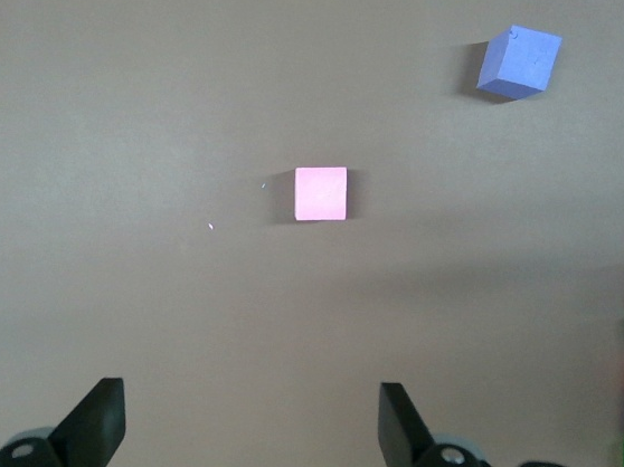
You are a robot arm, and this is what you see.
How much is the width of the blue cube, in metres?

0.078 m

